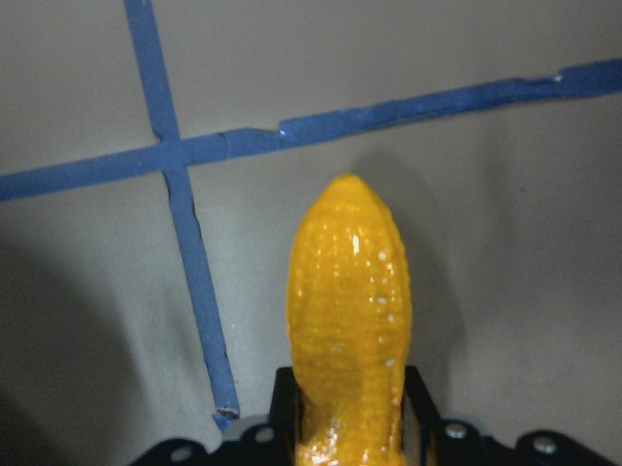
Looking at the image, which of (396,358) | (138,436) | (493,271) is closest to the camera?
(396,358)

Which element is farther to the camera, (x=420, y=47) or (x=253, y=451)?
(x=420, y=47)

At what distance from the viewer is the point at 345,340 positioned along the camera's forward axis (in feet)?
0.419

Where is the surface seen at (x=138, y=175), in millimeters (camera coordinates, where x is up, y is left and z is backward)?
(20, 66, -167)

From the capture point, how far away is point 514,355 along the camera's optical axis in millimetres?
157

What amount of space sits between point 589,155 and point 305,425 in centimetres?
11.7

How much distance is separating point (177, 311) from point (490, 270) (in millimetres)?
117

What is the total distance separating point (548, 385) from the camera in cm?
15.7

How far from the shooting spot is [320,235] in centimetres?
13.0

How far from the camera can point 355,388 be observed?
0.128 m

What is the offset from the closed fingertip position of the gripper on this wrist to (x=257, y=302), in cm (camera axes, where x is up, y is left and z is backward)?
(3.3, 3.3, -1.0)

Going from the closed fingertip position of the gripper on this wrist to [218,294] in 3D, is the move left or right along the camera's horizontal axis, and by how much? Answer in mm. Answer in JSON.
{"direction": "left", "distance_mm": 49}

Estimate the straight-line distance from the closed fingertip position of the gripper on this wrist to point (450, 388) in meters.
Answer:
0.038

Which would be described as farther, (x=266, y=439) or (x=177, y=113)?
(x=177, y=113)

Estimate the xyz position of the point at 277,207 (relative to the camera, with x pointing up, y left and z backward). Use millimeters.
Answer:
(8, 14, -160)

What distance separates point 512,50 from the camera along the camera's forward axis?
135mm

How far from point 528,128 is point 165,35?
12.3 cm

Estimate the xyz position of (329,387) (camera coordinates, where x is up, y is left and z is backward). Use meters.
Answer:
(-0.046, -0.004, -0.129)

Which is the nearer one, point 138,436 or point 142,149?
point 142,149

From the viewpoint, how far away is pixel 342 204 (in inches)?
5.11

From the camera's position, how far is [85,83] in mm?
162

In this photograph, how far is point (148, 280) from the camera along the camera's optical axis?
0.176 m

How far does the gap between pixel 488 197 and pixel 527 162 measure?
1.6 centimetres

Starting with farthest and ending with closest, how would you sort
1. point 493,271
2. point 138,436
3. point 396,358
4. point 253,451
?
point 138,436, point 493,271, point 396,358, point 253,451

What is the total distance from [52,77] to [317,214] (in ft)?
0.373

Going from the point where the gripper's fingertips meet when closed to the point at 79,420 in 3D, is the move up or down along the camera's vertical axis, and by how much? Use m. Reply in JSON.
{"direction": "down", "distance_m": 0.024}

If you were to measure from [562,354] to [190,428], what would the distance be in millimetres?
147
